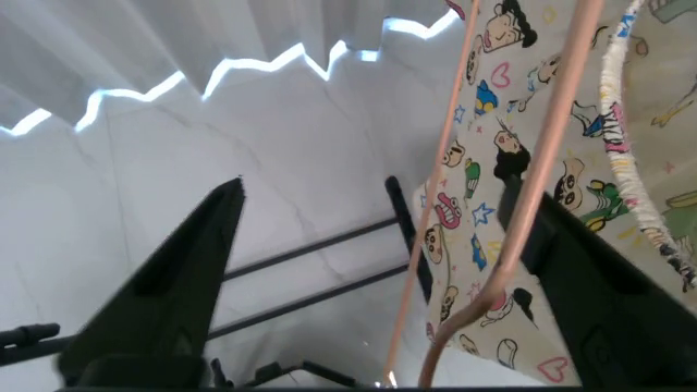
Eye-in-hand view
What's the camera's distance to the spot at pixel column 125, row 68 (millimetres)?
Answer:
approximately 1003 mm
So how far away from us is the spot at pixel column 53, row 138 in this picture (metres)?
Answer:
approximately 1.083 m
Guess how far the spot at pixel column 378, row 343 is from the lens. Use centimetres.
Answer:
approximately 98.8 cm
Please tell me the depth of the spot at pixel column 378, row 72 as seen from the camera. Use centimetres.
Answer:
approximately 117.3 cm
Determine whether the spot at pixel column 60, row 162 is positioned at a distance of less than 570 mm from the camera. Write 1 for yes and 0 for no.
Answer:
0
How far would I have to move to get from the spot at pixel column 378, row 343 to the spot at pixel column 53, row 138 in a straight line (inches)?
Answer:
approximately 45.9 in
